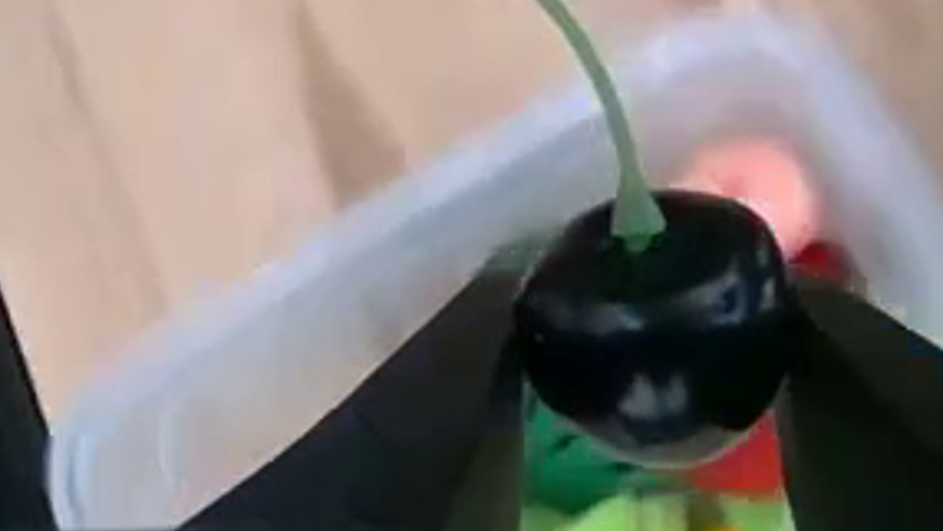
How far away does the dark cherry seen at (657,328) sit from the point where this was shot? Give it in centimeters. 9.2 centimeters
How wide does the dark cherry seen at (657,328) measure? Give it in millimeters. 25 millimeters
